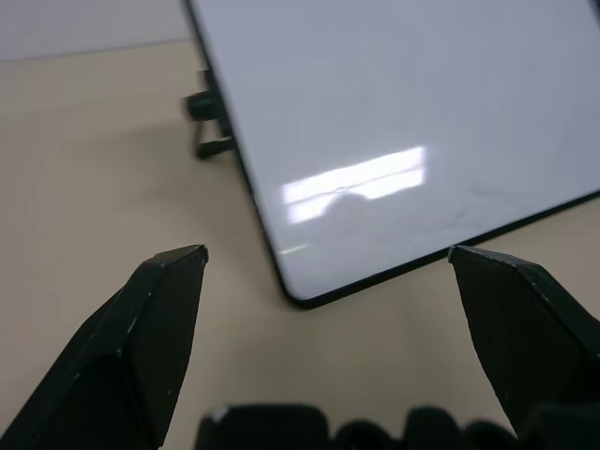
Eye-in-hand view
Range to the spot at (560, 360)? Around 6.3 centimetres.
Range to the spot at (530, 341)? Around 6.9 centimetres.
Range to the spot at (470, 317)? Around 9.2 centimetres.
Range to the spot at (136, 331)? Around 6.2 centimetres.
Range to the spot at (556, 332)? Around 6.4 centimetres.
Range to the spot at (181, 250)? Around 9.7 centimetres.
